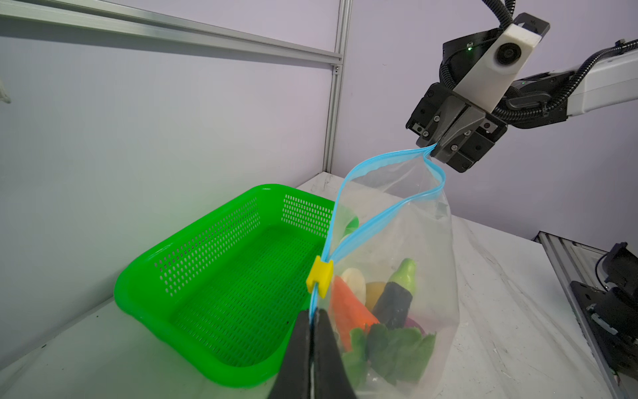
depth to the surface at (243, 60) - 48.3 centimeters
the surface at (272, 195) z-depth - 55.9 centimeters
lens-to-surface at (58, 78) distance - 27.8 centimeters
